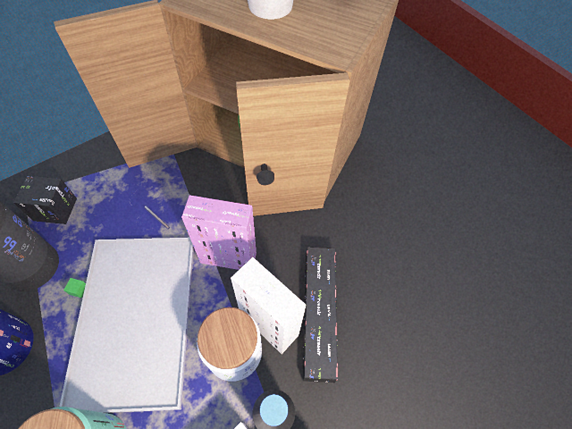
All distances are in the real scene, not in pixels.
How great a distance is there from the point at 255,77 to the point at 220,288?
0.367 m

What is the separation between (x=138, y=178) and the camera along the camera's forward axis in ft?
2.513

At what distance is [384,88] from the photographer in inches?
35.76

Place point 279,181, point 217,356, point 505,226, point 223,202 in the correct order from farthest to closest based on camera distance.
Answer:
1. point 505,226
2. point 279,181
3. point 223,202
4. point 217,356

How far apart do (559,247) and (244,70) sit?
64.9cm

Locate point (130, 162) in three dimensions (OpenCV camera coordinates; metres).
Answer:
(-0.300, -0.101, 0.763)

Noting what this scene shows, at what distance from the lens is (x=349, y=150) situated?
2.580 feet

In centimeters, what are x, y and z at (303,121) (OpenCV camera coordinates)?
(2.3, -12.5, 52.8)

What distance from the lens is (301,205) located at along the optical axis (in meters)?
0.721

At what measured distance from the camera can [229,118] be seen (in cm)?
83.9

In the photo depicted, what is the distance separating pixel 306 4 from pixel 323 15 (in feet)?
0.109

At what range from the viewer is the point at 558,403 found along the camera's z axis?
1.932 ft

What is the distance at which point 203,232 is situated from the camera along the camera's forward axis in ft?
1.879

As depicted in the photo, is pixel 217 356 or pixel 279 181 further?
pixel 279 181

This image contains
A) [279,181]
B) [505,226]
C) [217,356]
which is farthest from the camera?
[505,226]

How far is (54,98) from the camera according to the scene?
6.753 ft

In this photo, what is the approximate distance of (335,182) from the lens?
77.4 cm

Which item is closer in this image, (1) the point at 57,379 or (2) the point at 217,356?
(2) the point at 217,356

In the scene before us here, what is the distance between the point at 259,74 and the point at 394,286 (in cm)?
43.4

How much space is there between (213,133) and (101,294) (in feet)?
1.229

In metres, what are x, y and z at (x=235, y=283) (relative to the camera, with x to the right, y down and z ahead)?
(-0.064, 0.088, 0.502)

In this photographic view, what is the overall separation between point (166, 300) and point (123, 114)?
319 millimetres
